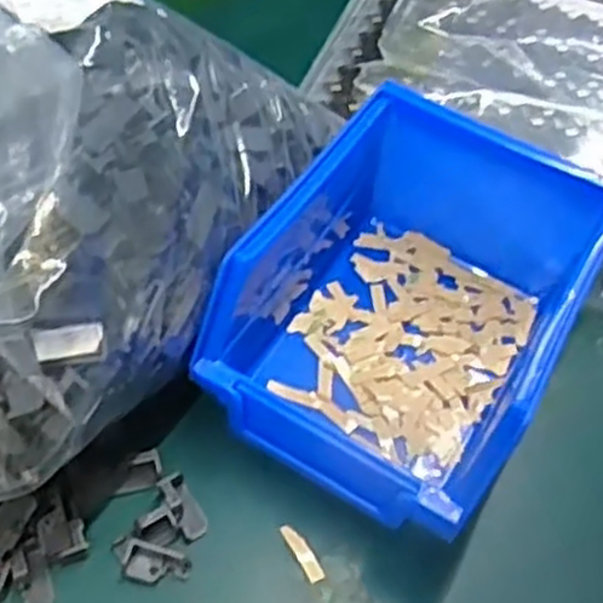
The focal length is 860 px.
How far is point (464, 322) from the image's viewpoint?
35.9 cm

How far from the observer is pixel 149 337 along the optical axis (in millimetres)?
260

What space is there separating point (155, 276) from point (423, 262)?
0.153 meters

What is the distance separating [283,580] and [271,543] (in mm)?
13

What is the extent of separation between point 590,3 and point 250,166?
0.924 feet

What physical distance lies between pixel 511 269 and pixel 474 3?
0.183 m

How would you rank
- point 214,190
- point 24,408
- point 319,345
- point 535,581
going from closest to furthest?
1. point 24,408
2. point 214,190
3. point 535,581
4. point 319,345

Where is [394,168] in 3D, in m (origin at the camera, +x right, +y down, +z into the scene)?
(0.039, -0.056, 0.365)

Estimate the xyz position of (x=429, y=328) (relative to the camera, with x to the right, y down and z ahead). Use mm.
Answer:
(52, 11, 355)

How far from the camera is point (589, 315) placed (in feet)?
1.239

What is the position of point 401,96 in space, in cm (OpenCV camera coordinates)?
(3.9, -8.1, 33.8)

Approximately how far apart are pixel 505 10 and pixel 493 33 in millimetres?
21

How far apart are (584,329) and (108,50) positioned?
22.9 cm

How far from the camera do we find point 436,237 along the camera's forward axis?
14.91 inches

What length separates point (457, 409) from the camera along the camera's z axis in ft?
1.095

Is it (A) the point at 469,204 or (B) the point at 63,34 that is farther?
(A) the point at 469,204

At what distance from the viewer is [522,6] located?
47.9 centimetres

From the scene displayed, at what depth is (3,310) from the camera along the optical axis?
21.9 centimetres

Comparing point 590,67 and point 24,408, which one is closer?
point 24,408

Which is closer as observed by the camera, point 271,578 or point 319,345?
point 271,578

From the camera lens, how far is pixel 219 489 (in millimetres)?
307

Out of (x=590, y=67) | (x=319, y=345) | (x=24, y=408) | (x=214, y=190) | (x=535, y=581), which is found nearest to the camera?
(x=24, y=408)

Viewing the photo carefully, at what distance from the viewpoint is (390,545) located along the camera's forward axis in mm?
305
